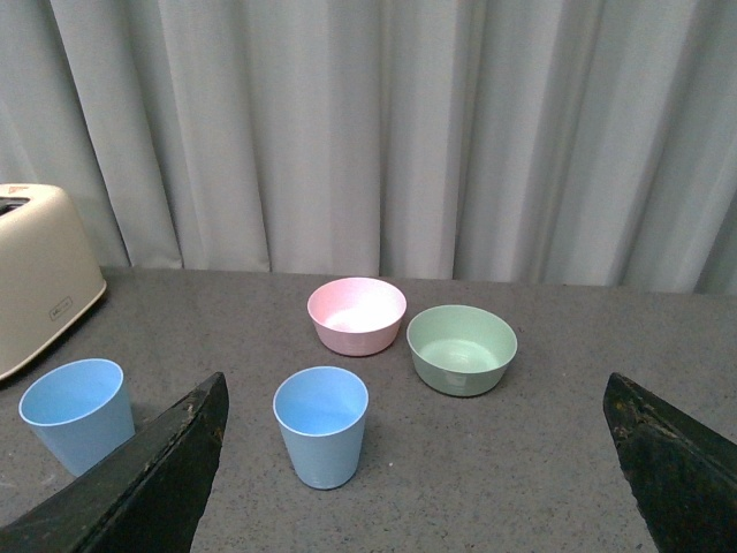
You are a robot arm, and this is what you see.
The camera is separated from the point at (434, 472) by 40.3 cm.
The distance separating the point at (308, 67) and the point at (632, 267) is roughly 56.0 cm.
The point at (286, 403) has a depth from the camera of 38.7 cm.
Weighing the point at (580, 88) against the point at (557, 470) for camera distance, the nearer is the point at (557, 470).
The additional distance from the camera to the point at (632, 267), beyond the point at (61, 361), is 16.9 cm.
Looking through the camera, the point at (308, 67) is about 54.3 cm away.
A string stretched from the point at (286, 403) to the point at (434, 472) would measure 14.5 cm.
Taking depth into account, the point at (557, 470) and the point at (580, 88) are 46.4 cm apart.
